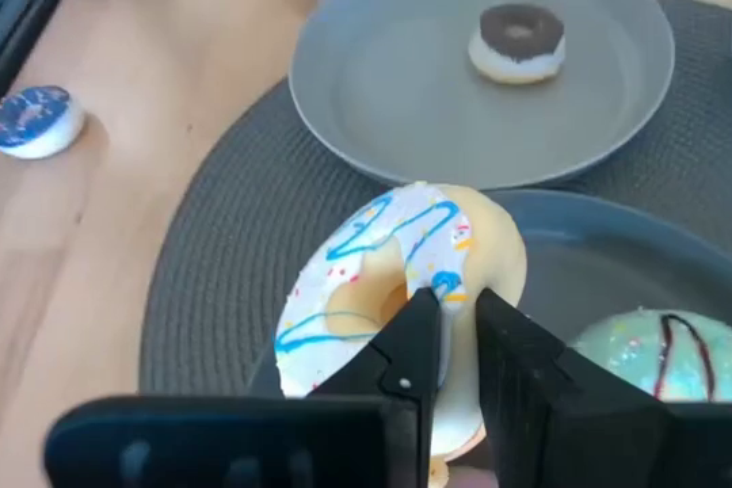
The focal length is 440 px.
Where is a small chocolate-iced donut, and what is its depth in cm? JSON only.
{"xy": [518, 39], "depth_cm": 22.1}
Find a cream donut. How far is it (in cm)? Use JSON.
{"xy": [431, 236], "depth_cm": 11.8}
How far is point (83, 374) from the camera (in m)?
0.186
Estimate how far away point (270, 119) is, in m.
0.248
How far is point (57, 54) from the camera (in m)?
0.315
